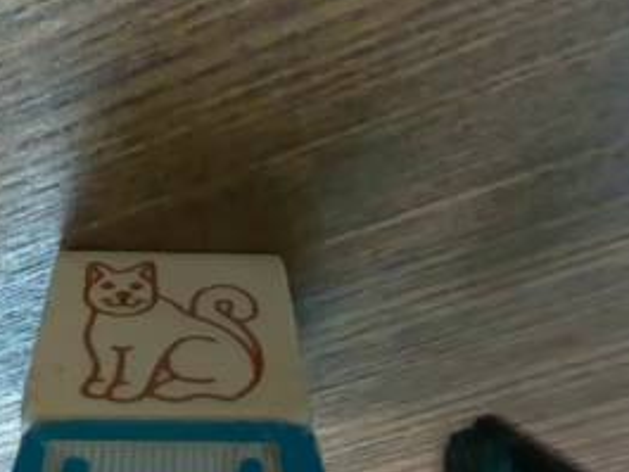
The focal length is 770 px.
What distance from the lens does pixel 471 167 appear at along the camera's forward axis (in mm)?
103

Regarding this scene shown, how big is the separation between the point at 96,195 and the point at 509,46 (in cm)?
5.4

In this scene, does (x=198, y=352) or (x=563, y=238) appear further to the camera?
(x=563, y=238)

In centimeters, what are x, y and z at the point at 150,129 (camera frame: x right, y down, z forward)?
(-2.0, -1.3, 9.4)

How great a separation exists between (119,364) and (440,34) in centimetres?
5.3

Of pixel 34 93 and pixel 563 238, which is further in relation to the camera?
pixel 563 238

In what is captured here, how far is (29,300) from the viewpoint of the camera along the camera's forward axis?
106mm

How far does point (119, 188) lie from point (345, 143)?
29 millimetres

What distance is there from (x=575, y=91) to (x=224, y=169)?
4.4 centimetres

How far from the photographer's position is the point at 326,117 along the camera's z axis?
9.6 centimetres

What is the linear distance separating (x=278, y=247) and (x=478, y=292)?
3.0 cm

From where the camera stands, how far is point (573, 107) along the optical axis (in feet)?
0.331

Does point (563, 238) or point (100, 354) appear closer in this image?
point (100, 354)

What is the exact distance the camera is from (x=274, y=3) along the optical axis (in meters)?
0.087

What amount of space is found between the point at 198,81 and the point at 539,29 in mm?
40

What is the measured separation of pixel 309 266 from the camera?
0.109 metres

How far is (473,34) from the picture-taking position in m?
0.093

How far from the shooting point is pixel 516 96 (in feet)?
0.324

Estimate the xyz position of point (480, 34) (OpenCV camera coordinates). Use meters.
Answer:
(0.019, -0.024, 0.093)

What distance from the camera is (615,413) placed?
0.133 meters

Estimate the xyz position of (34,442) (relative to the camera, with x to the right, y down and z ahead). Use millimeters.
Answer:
(-27, 20, 73)
